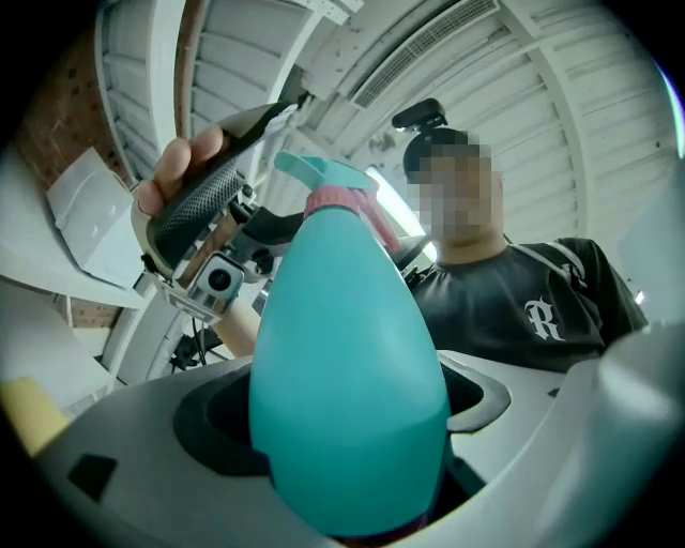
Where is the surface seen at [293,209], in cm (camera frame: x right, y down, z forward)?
(-84.9, -102.6, 236.8)

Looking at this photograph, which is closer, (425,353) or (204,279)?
(425,353)

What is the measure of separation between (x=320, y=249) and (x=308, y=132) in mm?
1884

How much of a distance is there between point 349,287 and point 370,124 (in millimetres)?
1760

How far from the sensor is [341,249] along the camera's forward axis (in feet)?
0.270

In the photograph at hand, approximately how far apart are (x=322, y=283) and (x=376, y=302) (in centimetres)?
2.5

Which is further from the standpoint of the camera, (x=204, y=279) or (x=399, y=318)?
(x=204, y=279)

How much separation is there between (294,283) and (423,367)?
71 millimetres

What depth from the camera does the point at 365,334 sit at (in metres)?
0.061

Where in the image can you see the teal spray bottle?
(348, 396)

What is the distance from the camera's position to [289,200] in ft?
7.368

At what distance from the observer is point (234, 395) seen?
5.8 centimetres

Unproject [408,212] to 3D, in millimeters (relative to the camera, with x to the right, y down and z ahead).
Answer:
(520, -538, 1304)

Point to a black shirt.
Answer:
[535,310]

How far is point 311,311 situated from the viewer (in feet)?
0.219

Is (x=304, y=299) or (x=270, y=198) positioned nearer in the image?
(x=304, y=299)

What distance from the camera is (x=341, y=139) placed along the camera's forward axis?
1353mm

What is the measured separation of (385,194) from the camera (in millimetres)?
1247

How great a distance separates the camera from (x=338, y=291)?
2.74 inches
